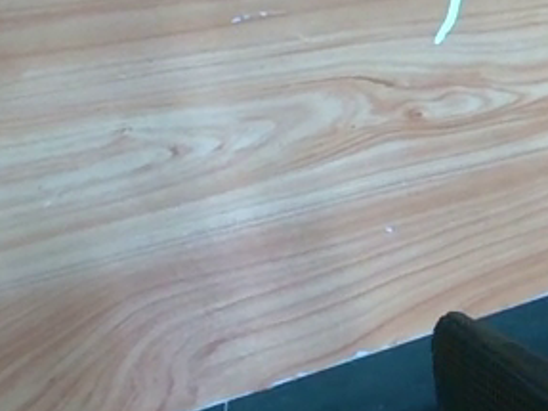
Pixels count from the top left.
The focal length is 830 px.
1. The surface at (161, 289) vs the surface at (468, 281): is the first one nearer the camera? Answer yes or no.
yes
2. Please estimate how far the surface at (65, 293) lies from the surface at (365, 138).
That's roughly 0.113 m.
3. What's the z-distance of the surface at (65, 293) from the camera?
0.242 m, roughly.
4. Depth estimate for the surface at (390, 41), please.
It's about 0.292 m away.
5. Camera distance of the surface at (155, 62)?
The depth is 0.259 m.
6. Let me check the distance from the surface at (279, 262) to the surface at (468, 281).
~0.071 m
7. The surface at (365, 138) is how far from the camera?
I'd estimate 0.285 m.
